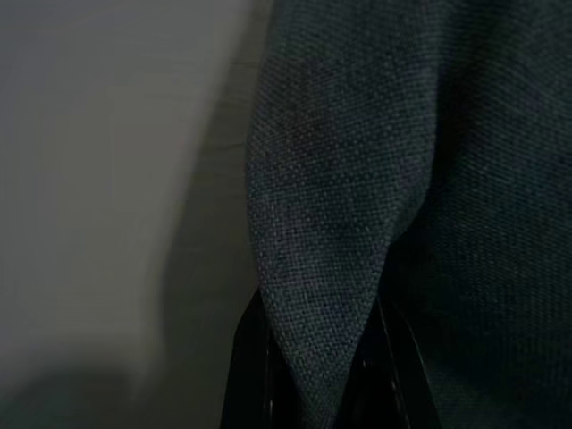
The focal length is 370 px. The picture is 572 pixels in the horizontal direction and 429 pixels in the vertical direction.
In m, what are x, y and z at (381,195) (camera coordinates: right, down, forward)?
(0.016, -0.003, 0.062)

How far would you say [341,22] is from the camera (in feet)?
0.211

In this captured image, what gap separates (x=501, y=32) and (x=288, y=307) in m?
0.061

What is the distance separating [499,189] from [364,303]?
0.107ft

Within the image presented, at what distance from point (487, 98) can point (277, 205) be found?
0.042 meters

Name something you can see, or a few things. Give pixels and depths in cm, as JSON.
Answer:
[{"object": "grey fabric", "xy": [313, 294], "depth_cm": 6.4}]

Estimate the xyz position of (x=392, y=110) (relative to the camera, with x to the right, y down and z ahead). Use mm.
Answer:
(17, -17, 60)

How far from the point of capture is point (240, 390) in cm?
5.9

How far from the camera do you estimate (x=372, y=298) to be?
6.4 centimetres

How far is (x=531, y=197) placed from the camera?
65 millimetres

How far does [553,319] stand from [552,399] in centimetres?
2.0

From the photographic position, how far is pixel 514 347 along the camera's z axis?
0.074 metres

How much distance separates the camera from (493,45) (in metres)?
0.064

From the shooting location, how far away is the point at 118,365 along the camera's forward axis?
0.421ft

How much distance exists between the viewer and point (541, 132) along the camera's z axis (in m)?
0.063
